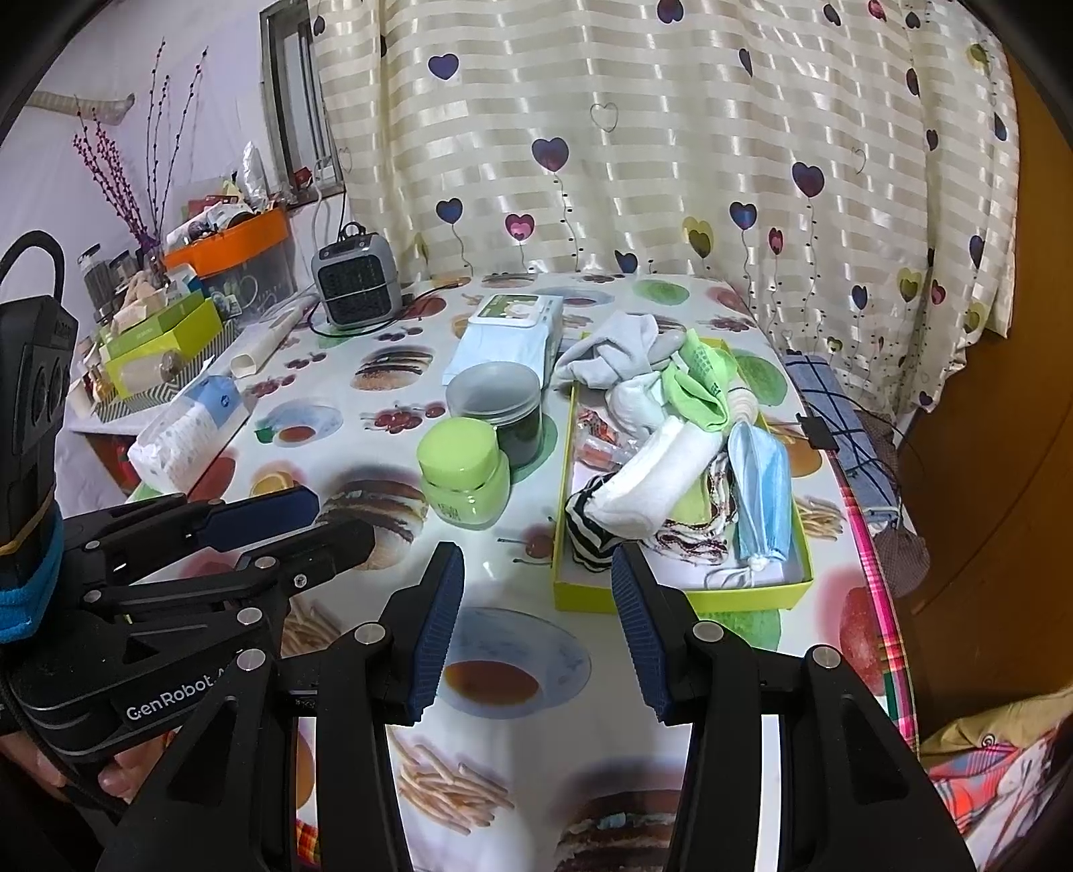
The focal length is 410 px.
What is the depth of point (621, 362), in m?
0.288
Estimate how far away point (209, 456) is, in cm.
34.9
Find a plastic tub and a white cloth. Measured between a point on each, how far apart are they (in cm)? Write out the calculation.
Plastic tub: pixel (497, 392), depth: about 29.7 cm
White cloth: pixel (624, 349), depth: about 28.3 cm
Gap across the image: about 9.5 cm
Depth gap = 29.7 - 28.3 = 1.4 cm
Total distance = sqrt(gap across the image^2 + depth gap^2) = sqrt(9.5^2 + 1.4^2) = 9.6 cm
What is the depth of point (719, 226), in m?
0.563
